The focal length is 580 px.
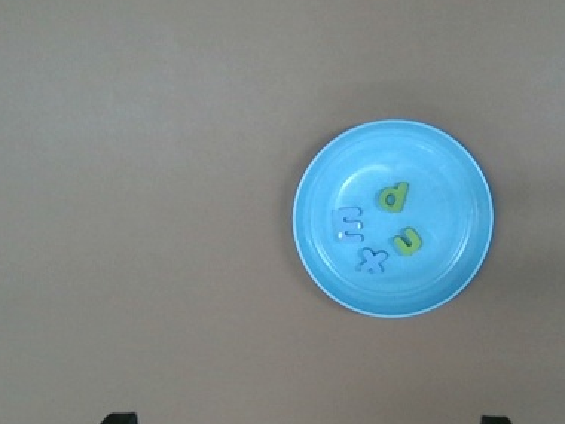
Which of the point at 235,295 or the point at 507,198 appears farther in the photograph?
the point at 235,295

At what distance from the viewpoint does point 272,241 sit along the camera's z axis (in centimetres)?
60.9

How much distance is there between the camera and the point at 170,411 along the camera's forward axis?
2.111 feet

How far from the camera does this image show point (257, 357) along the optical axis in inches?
24.65

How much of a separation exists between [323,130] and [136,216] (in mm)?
215

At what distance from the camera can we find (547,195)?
22.60 inches

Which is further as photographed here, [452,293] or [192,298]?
[192,298]

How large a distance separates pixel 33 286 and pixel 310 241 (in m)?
0.301

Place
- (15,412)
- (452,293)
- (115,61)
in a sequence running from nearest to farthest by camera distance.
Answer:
(452,293)
(115,61)
(15,412)

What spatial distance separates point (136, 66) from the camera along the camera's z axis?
60.2cm

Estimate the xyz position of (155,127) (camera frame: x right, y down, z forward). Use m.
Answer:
(-0.127, -0.086, 0.607)

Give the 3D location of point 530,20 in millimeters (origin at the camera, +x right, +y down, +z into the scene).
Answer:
(248, -192, 557)

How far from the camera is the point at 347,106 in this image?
1.918 ft

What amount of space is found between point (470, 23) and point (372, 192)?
0.195 metres

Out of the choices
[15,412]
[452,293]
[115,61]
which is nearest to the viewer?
[452,293]

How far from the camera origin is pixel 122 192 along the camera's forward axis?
619 millimetres

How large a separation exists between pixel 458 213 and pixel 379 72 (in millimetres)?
164

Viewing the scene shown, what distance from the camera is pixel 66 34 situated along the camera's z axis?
0.605m

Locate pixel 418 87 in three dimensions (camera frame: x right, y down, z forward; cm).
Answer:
(13.8, -12.6, 57.5)

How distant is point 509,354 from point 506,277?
3.41 inches

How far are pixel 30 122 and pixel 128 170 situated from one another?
0.109 m

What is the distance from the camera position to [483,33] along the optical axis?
1.848ft
